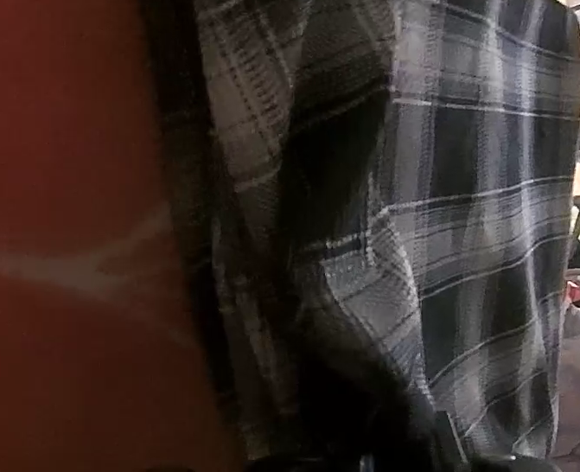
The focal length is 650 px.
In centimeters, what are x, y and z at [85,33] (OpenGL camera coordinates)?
(-3.6, 3.5, -10.5)

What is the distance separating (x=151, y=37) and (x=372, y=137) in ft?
0.148

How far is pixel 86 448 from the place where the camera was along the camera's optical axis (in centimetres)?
11.2

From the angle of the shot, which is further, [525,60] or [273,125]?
[525,60]

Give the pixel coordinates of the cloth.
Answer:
(395, 136)

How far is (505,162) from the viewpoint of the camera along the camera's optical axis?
8.88 inches

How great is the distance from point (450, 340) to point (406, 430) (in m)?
0.097

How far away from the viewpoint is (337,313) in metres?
0.107

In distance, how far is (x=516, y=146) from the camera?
0.776 ft

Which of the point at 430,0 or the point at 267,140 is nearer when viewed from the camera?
the point at 267,140

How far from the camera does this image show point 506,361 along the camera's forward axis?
0.244 meters

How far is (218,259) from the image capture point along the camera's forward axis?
123 millimetres

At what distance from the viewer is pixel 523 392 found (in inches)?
10.43

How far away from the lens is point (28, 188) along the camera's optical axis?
0.100 meters

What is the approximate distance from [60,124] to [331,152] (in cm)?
4.7

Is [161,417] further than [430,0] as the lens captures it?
No

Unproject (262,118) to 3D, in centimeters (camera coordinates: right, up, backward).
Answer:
(-0.5, 1.9, -10.6)

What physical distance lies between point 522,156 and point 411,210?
92 millimetres
